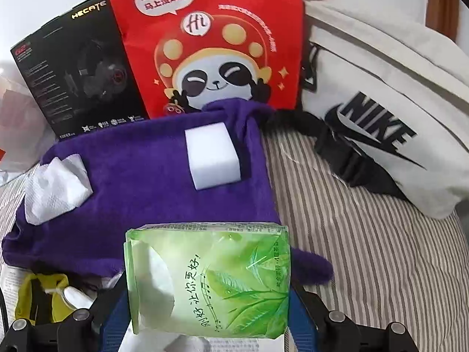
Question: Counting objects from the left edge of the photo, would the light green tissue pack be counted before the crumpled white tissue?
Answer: No.

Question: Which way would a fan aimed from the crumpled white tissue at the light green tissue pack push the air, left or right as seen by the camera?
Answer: Right.

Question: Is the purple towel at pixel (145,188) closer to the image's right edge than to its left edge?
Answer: No.

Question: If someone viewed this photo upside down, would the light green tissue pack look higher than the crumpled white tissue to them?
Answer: Yes.

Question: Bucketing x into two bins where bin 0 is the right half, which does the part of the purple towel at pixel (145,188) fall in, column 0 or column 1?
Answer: Column 1.

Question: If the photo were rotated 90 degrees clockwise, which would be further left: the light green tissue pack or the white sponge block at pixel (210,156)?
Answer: The light green tissue pack.

